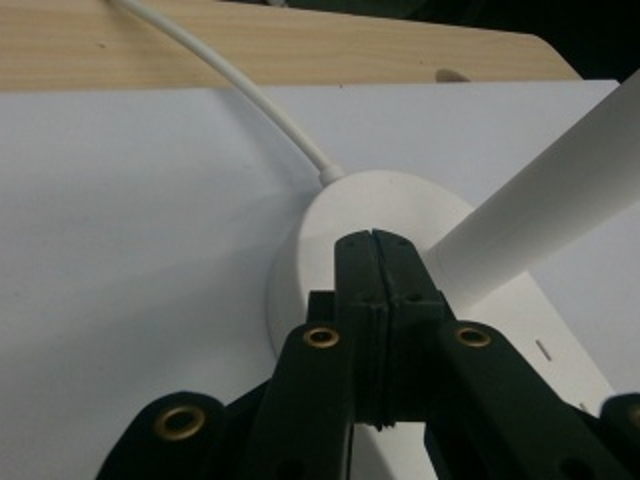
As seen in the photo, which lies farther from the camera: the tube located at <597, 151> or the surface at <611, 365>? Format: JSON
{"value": "surface at <611, 365>"}
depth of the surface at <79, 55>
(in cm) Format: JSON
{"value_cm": 19.8}
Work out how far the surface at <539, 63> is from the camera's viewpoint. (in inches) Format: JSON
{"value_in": 17.3}
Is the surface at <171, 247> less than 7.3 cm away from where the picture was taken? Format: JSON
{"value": false}
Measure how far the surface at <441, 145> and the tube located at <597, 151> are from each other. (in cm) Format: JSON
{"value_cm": 16.1}
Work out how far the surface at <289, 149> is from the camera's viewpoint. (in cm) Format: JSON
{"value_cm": 19.3}
